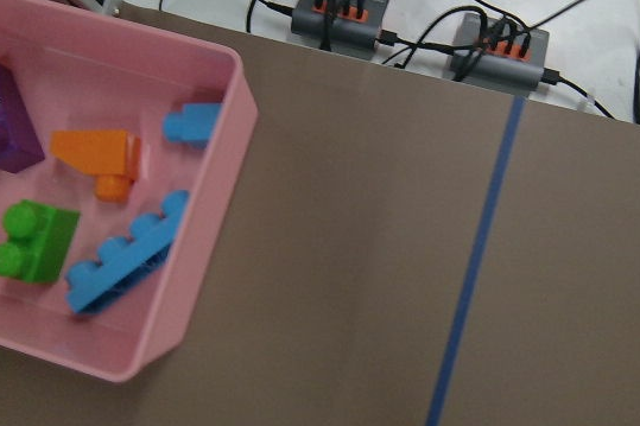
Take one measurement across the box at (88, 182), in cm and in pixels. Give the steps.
Physical size ≈ 24.3 cm
Endpoints: (43, 358), (130, 23)
Size in pixels = √((130 - 43)² + (358 - 23)²) = 346 px
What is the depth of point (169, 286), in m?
0.379
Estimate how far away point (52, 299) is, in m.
0.469
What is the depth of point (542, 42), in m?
0.568
